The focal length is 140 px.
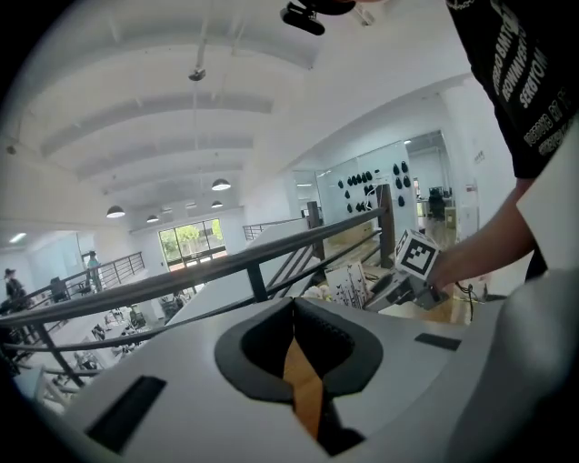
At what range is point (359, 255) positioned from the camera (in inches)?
111.43

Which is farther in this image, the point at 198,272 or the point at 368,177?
the point at 368,177

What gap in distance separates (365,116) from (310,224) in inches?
78.04

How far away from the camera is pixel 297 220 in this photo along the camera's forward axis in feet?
8.503

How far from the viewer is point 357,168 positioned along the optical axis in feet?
11.025

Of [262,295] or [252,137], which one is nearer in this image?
[262,295]

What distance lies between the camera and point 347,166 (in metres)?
3.599

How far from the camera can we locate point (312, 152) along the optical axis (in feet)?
7.765

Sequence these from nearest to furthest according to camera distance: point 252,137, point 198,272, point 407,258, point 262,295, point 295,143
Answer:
point 407,258
point 198,272
point 262,295
point 295,143
point 252,137

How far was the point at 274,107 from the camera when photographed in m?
2.585

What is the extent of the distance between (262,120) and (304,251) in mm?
3498

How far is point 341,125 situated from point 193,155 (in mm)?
4191

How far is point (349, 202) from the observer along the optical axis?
12.672 feet

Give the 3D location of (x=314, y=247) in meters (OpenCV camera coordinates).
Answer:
(0.510, 0.329, 2.708)

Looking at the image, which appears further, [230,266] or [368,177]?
[368,177]

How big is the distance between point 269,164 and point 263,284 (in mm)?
3440

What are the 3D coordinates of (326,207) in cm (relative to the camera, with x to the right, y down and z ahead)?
(120.3, -76.6, 430.5)

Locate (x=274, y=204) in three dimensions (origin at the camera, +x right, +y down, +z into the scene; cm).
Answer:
(-47.2, -83.6, 412.4)

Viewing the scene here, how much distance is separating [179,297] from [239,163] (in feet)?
22.731

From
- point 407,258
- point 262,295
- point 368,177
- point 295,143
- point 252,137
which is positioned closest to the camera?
point 407,258

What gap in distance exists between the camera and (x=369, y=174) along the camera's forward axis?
10.268ft

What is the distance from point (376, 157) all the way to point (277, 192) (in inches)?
109.83

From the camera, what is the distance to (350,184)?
3.670 metres
